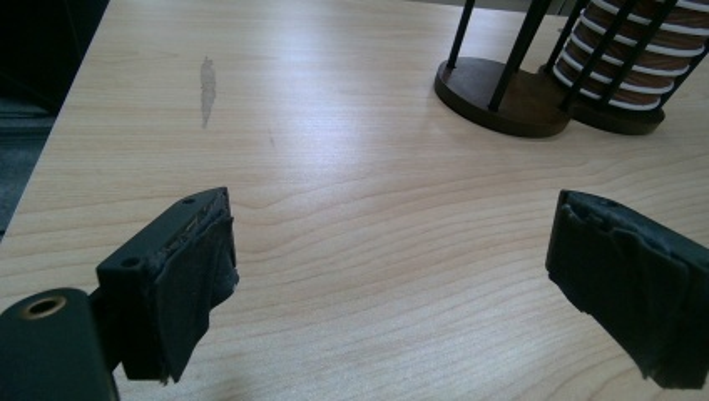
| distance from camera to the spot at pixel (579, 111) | 11.2 in |
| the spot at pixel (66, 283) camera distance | 4.9 in |
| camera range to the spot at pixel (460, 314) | 5.6 in |
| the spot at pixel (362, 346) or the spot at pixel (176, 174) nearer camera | the spot at pixel (362, 346) |
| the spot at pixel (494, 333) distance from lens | 5.5 in |
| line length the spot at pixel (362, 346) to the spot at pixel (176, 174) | 4.6 in |
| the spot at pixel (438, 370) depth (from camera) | 4.9 in |
